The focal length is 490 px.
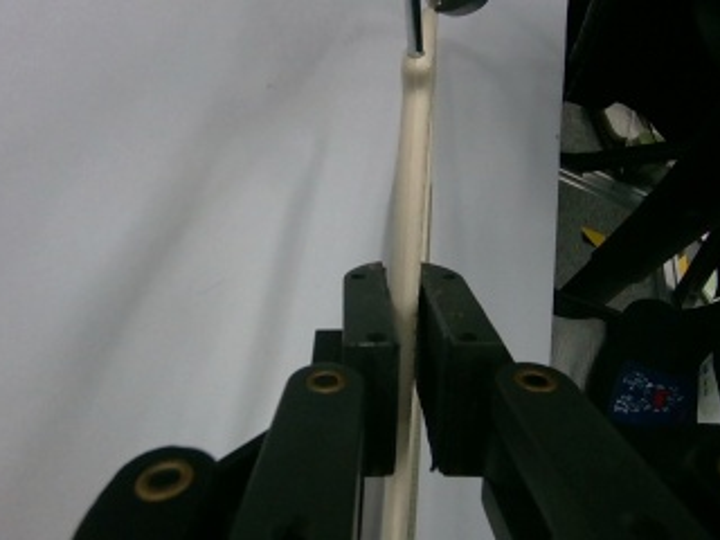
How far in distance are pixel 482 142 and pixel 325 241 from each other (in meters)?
0.13

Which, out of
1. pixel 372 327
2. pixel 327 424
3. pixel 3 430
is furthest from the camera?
pixel 3 430

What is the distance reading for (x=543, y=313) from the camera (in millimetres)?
247

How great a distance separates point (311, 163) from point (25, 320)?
13.8cm

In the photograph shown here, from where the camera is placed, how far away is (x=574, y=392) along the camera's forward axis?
0.223 feet

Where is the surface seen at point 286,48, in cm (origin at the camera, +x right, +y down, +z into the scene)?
(-4.1, -12.4, 27.2)

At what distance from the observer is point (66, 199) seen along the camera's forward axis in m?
0.19

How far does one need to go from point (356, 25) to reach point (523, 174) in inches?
5.41

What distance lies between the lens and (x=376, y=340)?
0.269 feet

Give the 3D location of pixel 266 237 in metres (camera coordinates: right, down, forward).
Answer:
(-0.041, -0.014, 0.215)

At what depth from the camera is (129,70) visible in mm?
231

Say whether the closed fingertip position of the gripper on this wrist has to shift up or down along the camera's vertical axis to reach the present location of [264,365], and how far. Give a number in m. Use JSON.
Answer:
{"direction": "down", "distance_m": 0.031}

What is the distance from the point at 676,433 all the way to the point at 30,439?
0.575 feet

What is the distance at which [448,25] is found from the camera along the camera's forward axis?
331 mm

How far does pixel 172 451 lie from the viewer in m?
0.06

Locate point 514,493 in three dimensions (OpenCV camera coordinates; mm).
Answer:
(21, 31, 67)

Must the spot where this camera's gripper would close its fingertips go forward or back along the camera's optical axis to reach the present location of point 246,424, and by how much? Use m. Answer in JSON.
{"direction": "forward", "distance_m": 0.065}

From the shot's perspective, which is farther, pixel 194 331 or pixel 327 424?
pixel 194 331

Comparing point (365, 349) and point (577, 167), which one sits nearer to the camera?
point (365, 349)

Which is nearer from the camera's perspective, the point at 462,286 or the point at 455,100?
the point at 462,286

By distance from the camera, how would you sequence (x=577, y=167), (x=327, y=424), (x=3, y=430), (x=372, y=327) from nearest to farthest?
(x=327, y=424) → (x=372, y=327) → (x=3, y=430) → (x=577, y=167)

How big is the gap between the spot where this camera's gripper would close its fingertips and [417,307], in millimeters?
10

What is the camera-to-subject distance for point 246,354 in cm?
18.9

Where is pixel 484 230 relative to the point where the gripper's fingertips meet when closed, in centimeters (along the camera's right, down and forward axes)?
(5.6, -2.7, 14.7)

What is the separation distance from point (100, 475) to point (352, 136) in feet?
0.62

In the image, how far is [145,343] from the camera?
178mm

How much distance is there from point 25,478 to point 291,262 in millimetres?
119
